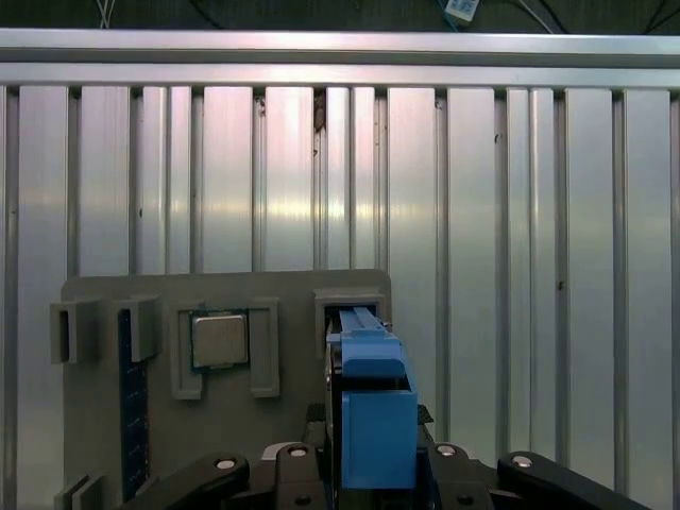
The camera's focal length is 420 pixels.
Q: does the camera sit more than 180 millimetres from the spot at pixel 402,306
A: Yes.
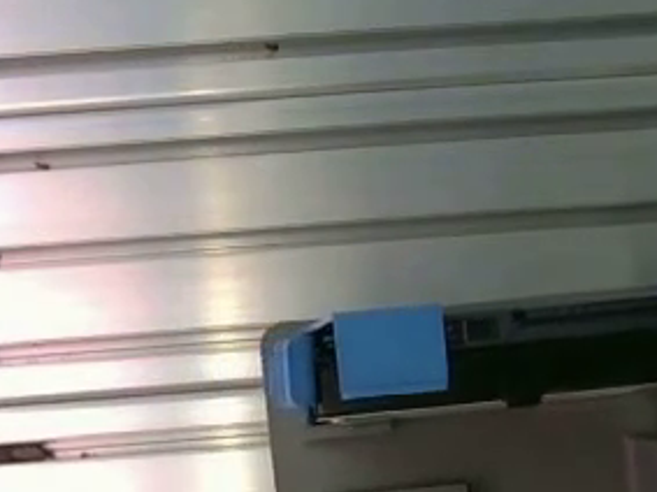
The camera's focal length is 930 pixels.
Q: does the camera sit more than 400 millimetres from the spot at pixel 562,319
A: No.
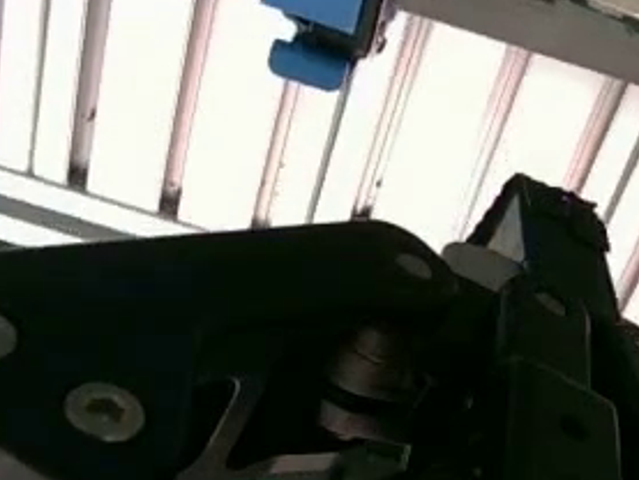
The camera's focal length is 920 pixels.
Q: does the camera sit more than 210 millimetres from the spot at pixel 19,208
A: Yes.
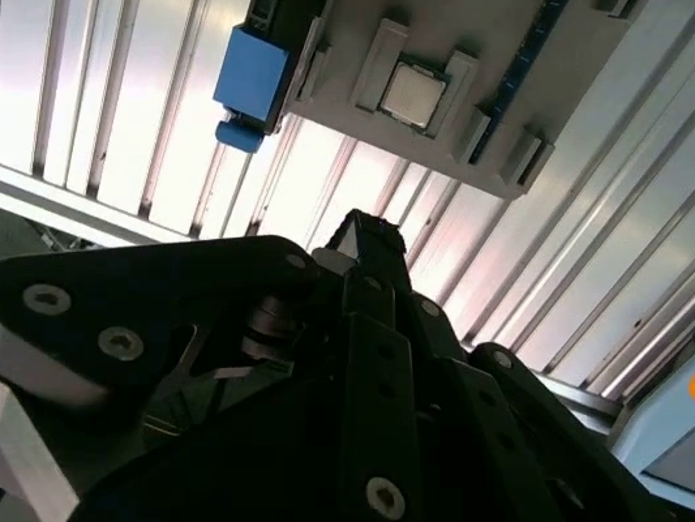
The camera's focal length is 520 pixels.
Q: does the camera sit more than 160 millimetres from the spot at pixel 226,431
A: No.
